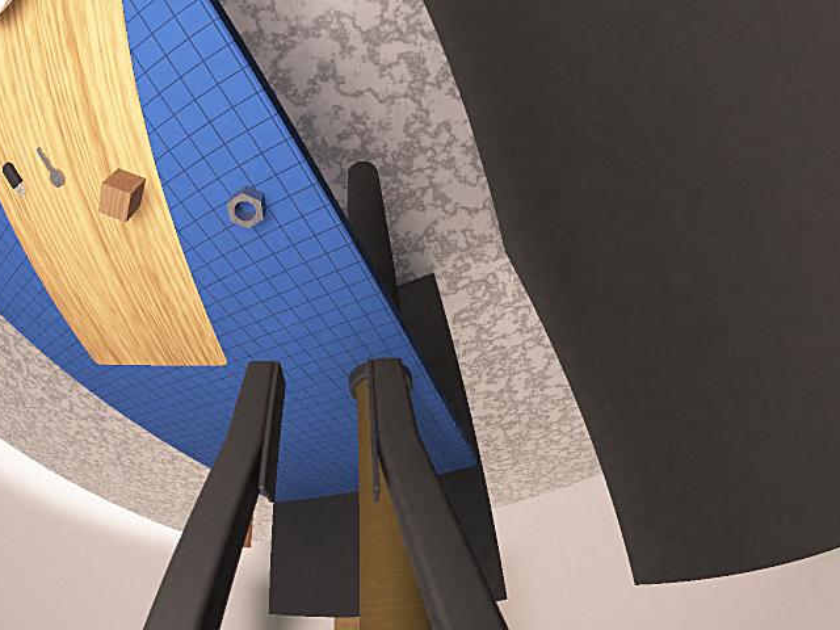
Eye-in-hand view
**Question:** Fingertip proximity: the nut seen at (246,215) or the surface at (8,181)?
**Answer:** The nut seen at (246,215)

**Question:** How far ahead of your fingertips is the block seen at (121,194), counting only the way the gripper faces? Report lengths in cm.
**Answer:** 21.4 cm

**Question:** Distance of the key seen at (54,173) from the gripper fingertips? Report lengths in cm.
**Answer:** 38.6 cm

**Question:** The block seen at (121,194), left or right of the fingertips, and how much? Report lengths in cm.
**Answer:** Left by 20.0 cm

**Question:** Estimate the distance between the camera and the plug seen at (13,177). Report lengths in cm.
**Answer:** 24.9 cm

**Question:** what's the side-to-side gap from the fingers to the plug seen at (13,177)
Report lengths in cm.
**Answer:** Left by 36.2 cm

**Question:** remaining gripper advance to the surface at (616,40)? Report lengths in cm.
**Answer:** 20.7 cm

